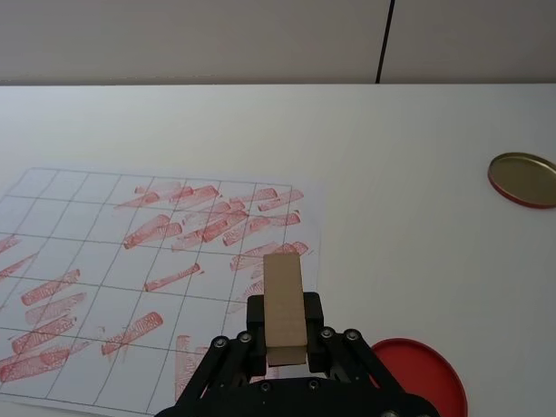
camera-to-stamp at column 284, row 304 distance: 0.16 m
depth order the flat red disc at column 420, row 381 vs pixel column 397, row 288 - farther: pixel column 397, row 288
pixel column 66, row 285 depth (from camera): 0.27 m
